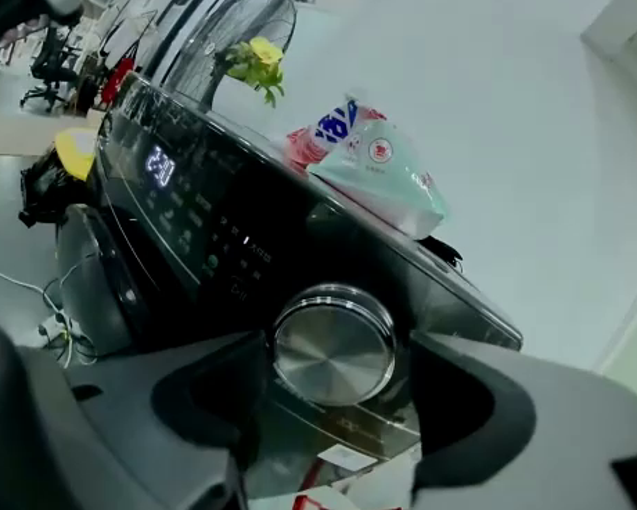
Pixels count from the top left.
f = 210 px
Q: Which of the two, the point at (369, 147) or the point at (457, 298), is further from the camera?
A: point at (369, 147)
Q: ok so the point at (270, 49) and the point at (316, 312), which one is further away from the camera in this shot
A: point at (270, 49)
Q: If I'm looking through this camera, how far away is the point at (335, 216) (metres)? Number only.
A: 0.107
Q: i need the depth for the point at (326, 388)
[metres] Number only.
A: 0.102
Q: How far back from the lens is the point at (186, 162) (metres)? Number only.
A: 0.130
